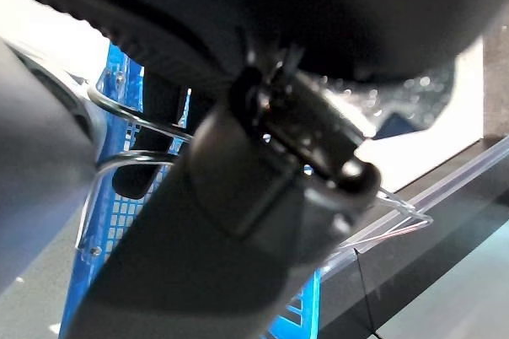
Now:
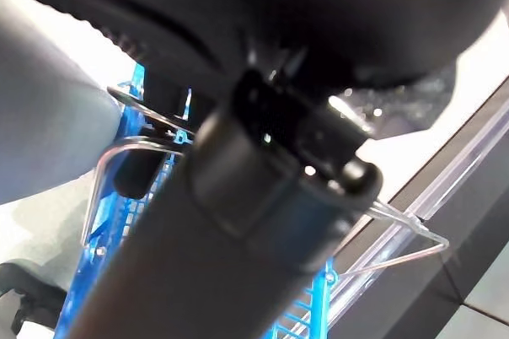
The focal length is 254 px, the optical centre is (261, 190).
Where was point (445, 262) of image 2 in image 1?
[367, 293]
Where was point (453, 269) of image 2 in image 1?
[373, 301]
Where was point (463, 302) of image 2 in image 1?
[374, 332]
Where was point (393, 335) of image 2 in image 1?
out of view
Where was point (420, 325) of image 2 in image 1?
out of view
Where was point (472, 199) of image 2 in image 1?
[405, 244]
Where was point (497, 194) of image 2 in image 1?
[428, 245]
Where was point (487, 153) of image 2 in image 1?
[428, 208]
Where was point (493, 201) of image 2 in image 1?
[423, 250]
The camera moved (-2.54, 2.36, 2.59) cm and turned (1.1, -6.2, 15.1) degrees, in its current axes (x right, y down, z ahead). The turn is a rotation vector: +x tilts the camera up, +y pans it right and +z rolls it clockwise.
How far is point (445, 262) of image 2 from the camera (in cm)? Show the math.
Match in image 1: (367, 293)
Lens distortion: small
Corrected for the turn = (367, 293) rotated by (-1.1, 6.2, -15.1) degrees = (428, 268)
Shift in x = 428 - 445 = -17 px
Pixels from centre = 428 - 261 = 167 px
Depth = (focal length * move right - pixels from centre * move ahead) / shift = (254 * (-2.54) - 167 * 2.59) / (-17) = (-645.16 - 432.53) / (-17) = -1077.69 / (-17) = 63.4 cm
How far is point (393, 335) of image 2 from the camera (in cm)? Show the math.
Match in image 1: out of view, so can't triangulate
Depth ≈ 58.6 cm
